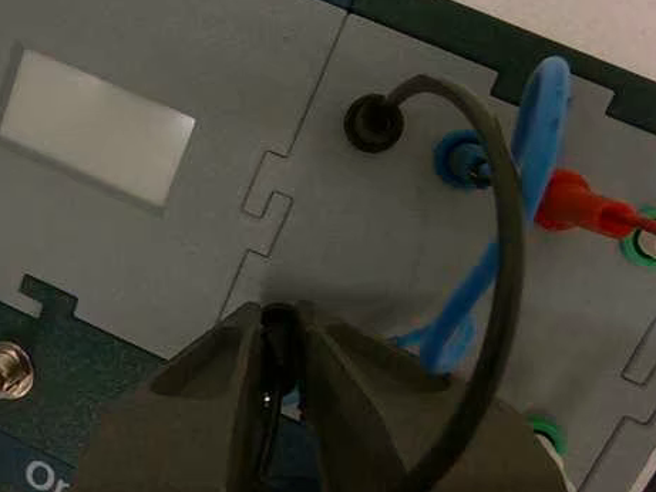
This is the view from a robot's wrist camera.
Please compare point <413, 388> and the black socket at pixel <374, 125> and say which is nearer to the camera.
A) the black socket at pixel <374, 125>
B) point <413, 388>
-> B
Can you measure point <322, 235> to the black socket at pixel <374, 125>?
A) 48 millimetres
B) 30 millimetres
-> B
Along the viewing direction, how far away is the red plug at pixel <578, 204>?
A) 135 millimetres
B) 91 millimetres
-> A
